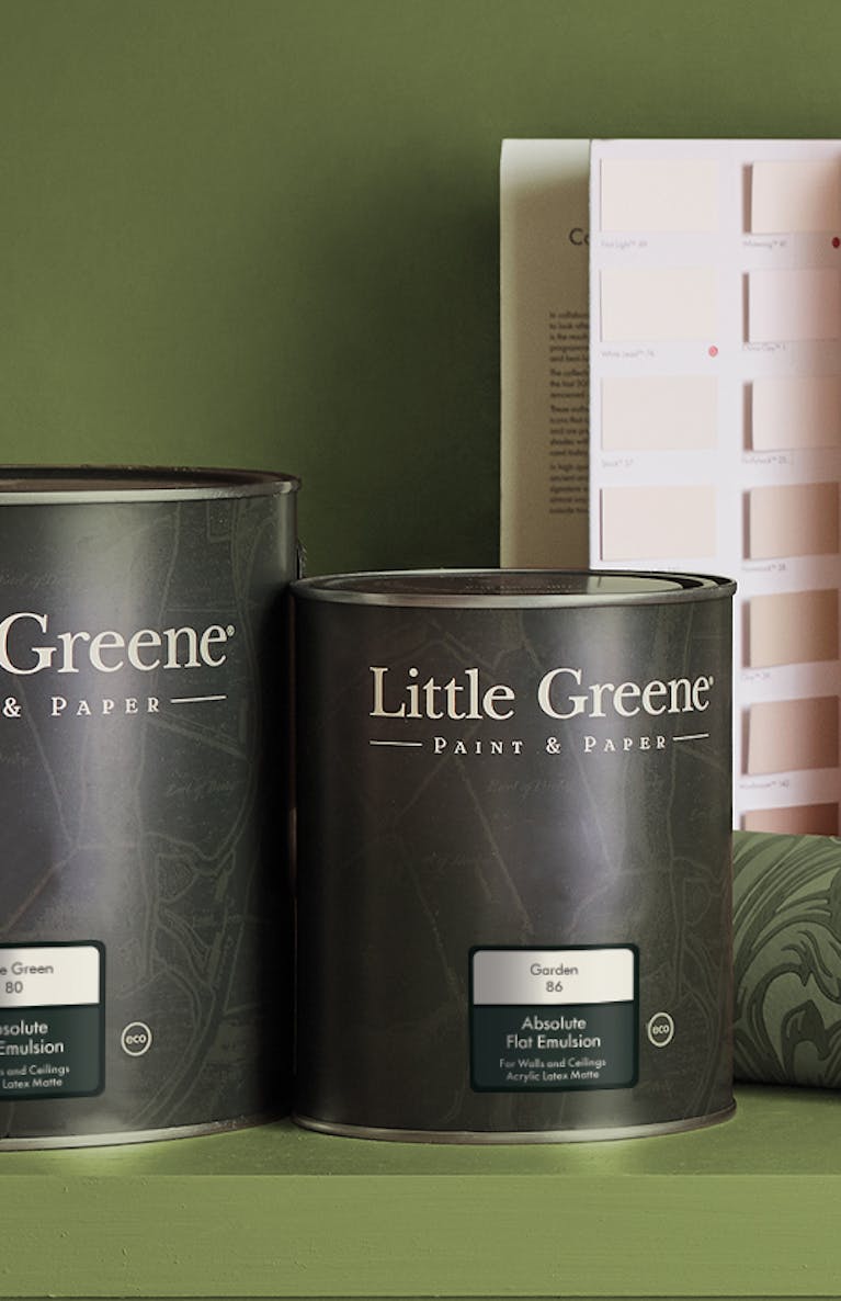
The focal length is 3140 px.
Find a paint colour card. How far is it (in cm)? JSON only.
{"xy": [542, 354], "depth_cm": 91.1}
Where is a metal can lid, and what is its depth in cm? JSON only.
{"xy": [511, 588], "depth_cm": 77.4}
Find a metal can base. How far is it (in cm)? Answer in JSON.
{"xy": [515, 1134], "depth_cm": 75.4}
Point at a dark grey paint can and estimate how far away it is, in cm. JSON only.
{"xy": [512, 856], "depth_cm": 75.1}
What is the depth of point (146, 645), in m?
0.752
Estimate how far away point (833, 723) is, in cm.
90.0
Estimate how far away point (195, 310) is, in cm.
93.3
